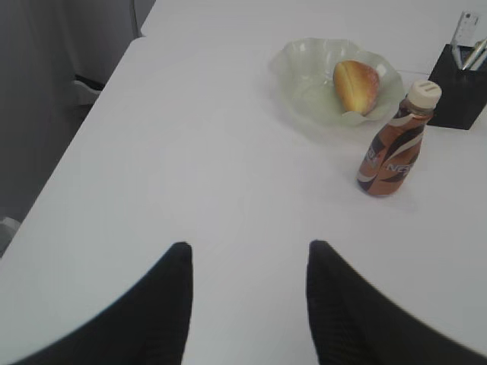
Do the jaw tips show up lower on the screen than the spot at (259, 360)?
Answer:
No.
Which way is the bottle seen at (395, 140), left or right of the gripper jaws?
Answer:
Hmm, right.
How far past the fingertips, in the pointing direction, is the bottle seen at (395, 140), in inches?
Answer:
12.9 in ahead.
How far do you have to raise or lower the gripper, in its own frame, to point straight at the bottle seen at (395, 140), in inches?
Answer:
It's 2.1 in down in the gripper's frame.
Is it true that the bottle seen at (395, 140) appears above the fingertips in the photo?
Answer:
Yes.
